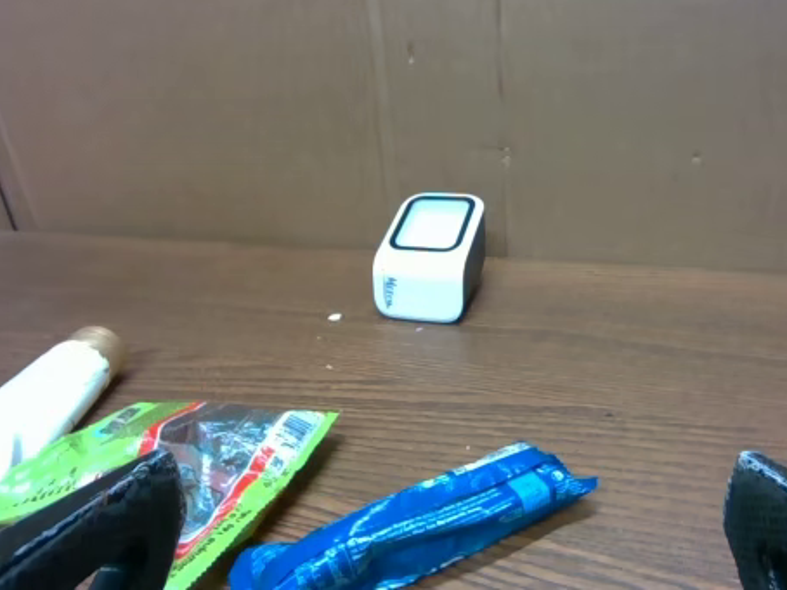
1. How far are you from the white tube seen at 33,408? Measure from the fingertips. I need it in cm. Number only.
41.9
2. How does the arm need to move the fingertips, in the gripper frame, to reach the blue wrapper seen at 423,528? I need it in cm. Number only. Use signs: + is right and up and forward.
-1.4, -15.2, 12.3
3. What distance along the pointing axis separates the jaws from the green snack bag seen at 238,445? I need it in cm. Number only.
20.1
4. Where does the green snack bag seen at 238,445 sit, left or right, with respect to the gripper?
left
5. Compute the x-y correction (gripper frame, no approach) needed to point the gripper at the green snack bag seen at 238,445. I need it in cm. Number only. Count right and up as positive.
-13.4, -17.0
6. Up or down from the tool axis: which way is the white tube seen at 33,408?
down
